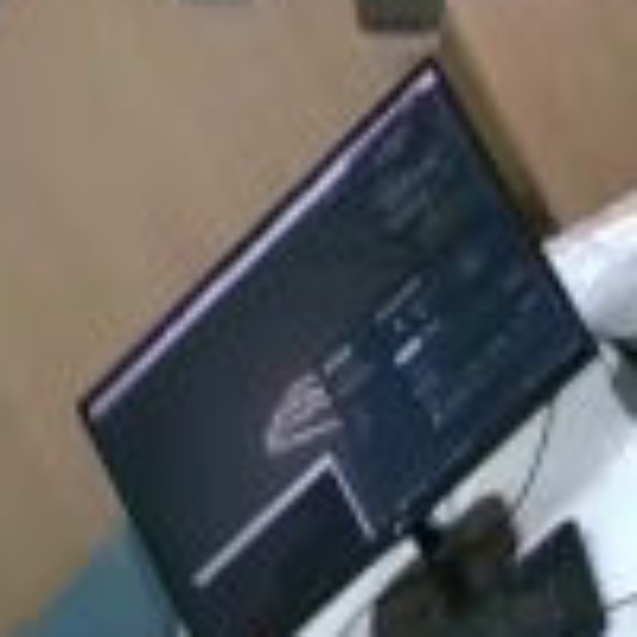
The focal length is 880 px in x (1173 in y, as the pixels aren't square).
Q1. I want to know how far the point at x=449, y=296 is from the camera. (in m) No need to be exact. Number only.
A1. 1.0

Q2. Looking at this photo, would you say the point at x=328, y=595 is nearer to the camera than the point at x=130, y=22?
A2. Yes.

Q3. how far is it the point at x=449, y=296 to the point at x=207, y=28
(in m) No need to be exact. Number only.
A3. 1.9

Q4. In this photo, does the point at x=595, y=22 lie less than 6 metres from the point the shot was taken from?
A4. Yes.

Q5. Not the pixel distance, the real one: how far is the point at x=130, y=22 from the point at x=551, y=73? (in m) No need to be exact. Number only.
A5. 1.3

